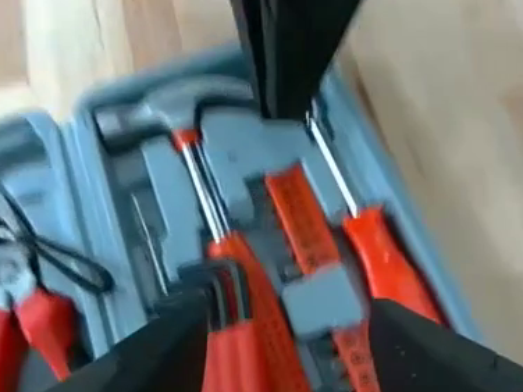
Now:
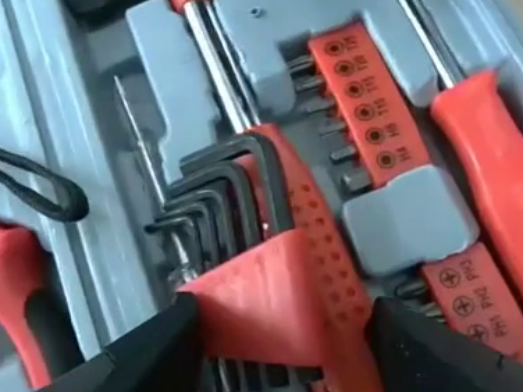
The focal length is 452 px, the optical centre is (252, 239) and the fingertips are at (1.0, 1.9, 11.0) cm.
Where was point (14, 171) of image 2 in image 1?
[61, 257]
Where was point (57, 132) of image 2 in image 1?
[93, 232]
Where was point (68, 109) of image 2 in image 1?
[102, 217]
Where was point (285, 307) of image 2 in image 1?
[244, 363]
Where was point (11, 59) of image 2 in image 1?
[63, 180]
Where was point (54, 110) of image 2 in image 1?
[92, 217]
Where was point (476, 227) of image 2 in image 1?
[368, 307]
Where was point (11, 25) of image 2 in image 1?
[64, 157]
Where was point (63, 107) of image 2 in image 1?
[98, 215]
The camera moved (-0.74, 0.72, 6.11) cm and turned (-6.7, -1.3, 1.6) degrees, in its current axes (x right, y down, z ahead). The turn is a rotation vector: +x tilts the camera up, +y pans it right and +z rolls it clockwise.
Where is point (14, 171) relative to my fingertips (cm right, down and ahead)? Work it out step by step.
Match in image 1: (61, 257)
Lens distortion: small
Corrected for the turn = (61, 257) rotated by (6.7, 1.3, -1.6) degrees = (73, 209)
Shift in x = 73 - 14 = 59 px
Pixels from centre = 73 - 252 = -179 px
Depth = (focal length * move right - pixels from centre * move ahead) / shift = (452 * (-0.74) - (-179) * 6.11) / 59 = (-334.48 - (-1093.69)) / 59 = 759.21 / 59 = 12.9 cm
Right of the camera = (x - centre x) * depth / focal length = (14 - 252) * 12.9 / 452 = -6.8 cm
Down from the camera = (y - centre y) * depth / focal length = (171 - 239) * 12.9 / 452 = -1.9 cm
From the fingertips = (right, down, depth) - fingertips = (-6.8, -1.9, 12.9) - (1.0, 1.9, 11.0) = (-7.8, -3.8, 1.9) cm
Between the fingers? no
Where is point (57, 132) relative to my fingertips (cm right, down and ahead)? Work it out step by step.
Match in image 1: (93, 232)
Lens distortion: small
Corrected for the turn = (93, 232) rotated by (6.7, 1.3, -1.6) degrees = (102, 183)
Shift in y = 183 - 132 = 51 px
Pixels from centre = 183 - 239 = -56 px
Depth = (focal length * move down - pixels from centre * move ahead) / shift = (452 * 0.72 - (-56) * 6.11) / 51 = (325.44 - (-342.16)) / 51 = 667.6 / 51 = 13.1 cm
Right of the camera = (x - centre x) * depth / focal length = (57 - 252) * 13.1 / 452 = -5.7 cm
Down from the camera = (y - centre y) * depth / focal length = (132 - 239) * 13.1 / 452 = -3.1 cm
From the fingertips = (right, down, depth) - fingertips = (-5.7, -3.1, 13.1) - (1.0, 1.9, 11.0) = (-6.7, -5.0, 2.1) cm
Between the fingers? no
